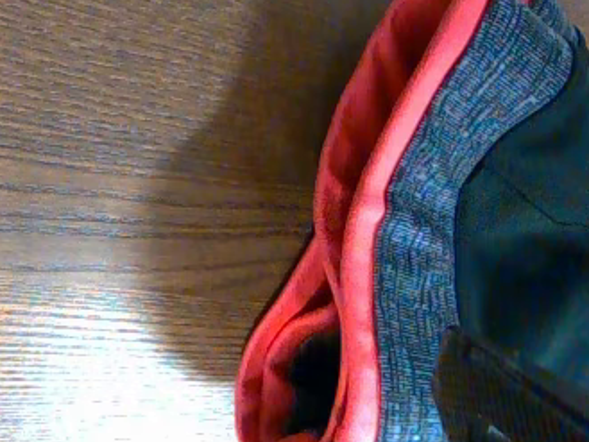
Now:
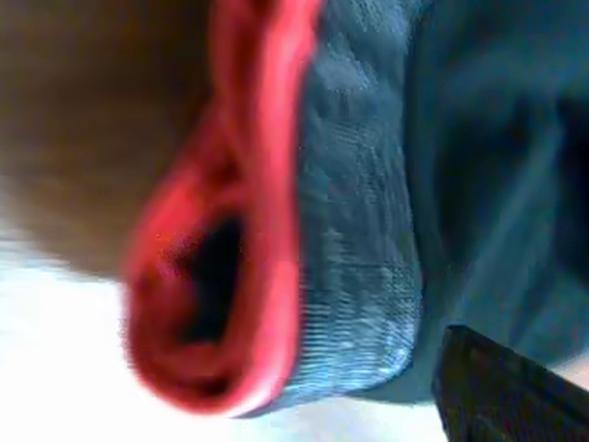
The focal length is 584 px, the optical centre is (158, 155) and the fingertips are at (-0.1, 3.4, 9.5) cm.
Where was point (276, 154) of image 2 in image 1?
[359, 289]
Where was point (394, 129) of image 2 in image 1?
[447, 275]
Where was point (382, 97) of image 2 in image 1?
[437, 251]
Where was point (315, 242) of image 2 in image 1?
[390, 356]
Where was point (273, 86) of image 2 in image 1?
[356, 242]
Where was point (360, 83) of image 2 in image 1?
[420, 241]
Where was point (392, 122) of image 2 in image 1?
[446, 270]
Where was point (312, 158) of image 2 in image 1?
[386, 294]
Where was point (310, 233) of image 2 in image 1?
[386, 349]
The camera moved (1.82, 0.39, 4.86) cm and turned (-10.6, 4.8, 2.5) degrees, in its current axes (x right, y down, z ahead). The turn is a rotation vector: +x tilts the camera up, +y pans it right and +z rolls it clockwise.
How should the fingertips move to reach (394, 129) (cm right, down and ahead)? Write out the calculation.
In image 1: (447, 275)
Lens distortion: small, but the shift is too small to rely on once the turn is undone
Estimated depth ~ 12.5 cm
Right of the camera = (x - centre x) * depth / focal length = (394 - 158) * 12.5 / 584 = 5.1 cm
Down from the camera = (y - centre y) * depth / focal length = (129 - 155) * 12.5 / 584 = -0.6 cm
From the fingertips = (right, down, depth) - fingertips = (5.1, -0.6, 12.5) - (-0.1, 3.4, 9.5) = (5.2, -4.0, 3.0) cm
Is that point where the fingertips would close? no
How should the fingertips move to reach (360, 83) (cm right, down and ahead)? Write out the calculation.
In image 1: (420, 241)
Lens distortion: small, but the shift is too small to rely on once the turn is undone
Estimated depth ~ 11.6 cm
Right of the camera = (x - centre x) * depth / focal length = (360 - 158) * 11.6 / 584 = 4.0 cm
Down from the camera = (y - centre y) * depth / focal length = (83 - 155) * 11.6 / 584 = -1.4 cm
From the fingertips = (right, down, depth) - fingertips = (4.0, -1.4, 11.6) - (-0.1, 3.4, 9.5) = (4.1, -4.8, 2.1) cm
Is that point where the fingertips would close? no
